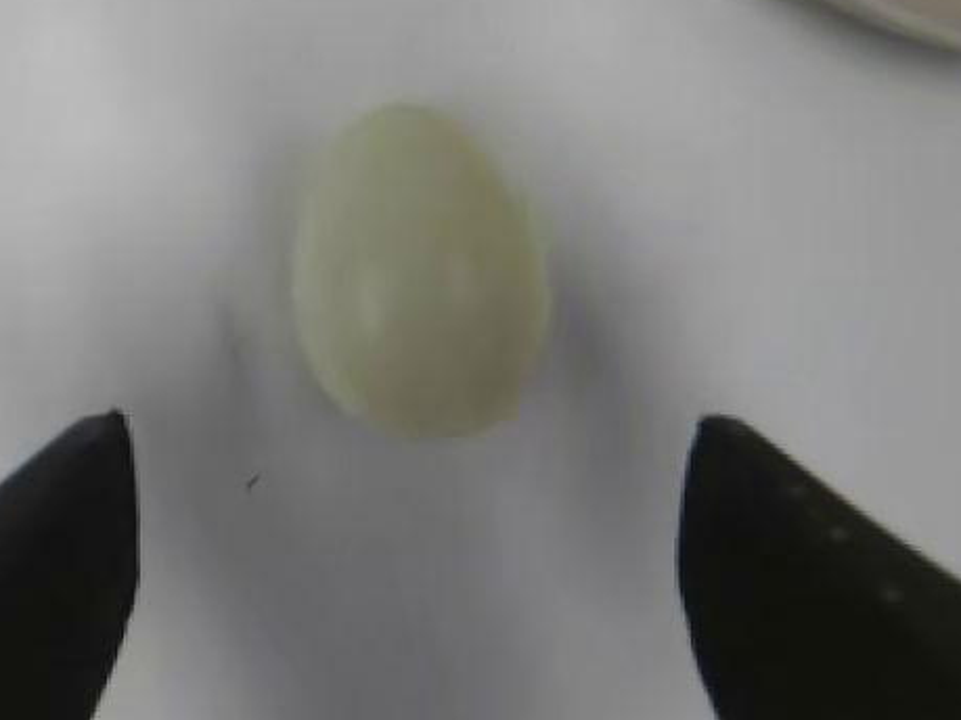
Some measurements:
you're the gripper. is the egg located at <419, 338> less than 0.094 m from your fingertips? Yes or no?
Yes
